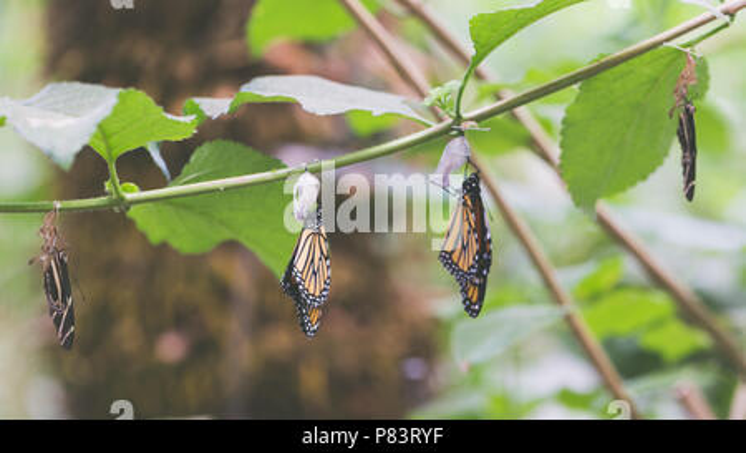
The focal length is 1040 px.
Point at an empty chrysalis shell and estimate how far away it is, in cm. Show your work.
Location: (305, 196)
Opposite edges: (300, 221), (309, 173)
Span in pixels = √((309 - 300)² + (221 - 173)²) = 49 px
Actual span ≈ 1.3 cm
Distance = focal length × actual span / span in pixels = 1040 × 1.3 / 49 = 27.6 cm
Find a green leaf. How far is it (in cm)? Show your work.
Location: (307, 98)
Opposite edges: (189, 100), (416, 103)
Span in pixels = √((416 - 189)² + (103 - 100)²) = 227 px
Actual span ≈ 6.3 cm
Distance = focal length × actual span / span in pixels = 1040 × 6.3 / 227 = 28.9 cm
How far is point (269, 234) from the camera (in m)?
0.325
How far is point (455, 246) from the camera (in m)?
0.299
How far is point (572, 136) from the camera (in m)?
0.319
